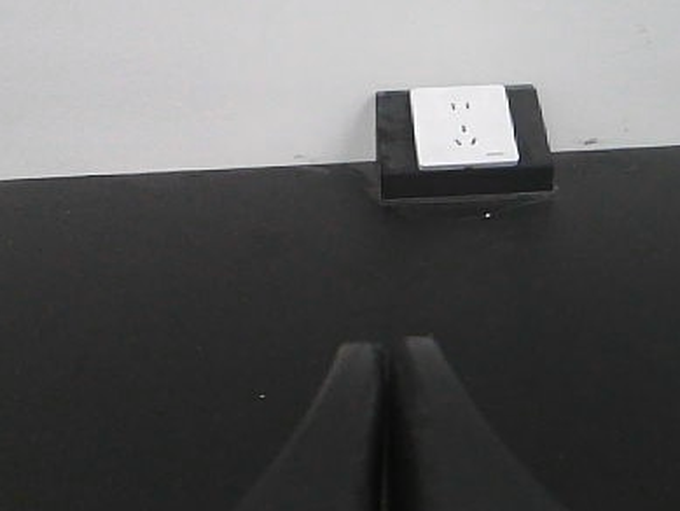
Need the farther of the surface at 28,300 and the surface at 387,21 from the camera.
the surface at 387,21
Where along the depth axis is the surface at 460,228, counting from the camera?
around 66.6 centimeters
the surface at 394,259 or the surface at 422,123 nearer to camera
the surface at 394,259
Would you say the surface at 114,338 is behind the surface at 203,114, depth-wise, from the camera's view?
no
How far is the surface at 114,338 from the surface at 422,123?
around 31.7 centimeters
